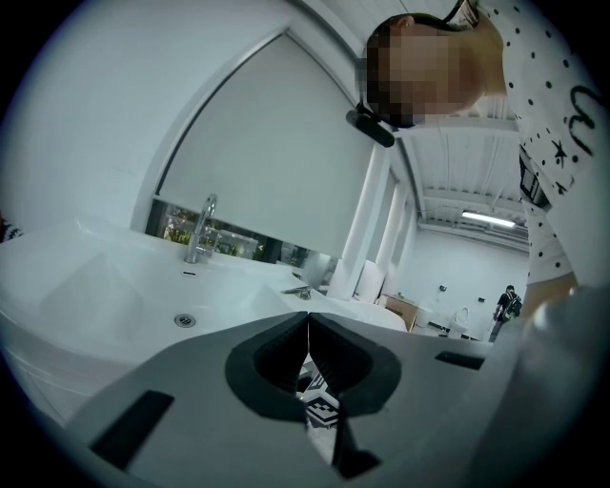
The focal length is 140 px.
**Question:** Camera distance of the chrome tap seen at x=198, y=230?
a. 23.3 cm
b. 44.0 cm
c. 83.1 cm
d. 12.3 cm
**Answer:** b

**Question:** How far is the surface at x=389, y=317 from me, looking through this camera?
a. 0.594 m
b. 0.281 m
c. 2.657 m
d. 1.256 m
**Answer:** d

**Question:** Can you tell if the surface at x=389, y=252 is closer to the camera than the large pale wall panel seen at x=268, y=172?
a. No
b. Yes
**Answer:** a

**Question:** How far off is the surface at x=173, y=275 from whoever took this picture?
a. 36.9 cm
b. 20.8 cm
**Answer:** a

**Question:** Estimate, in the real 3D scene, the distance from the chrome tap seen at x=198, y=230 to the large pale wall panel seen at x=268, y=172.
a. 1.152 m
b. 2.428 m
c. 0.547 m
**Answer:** c

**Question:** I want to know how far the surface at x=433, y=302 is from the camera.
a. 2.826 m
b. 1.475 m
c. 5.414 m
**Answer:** a

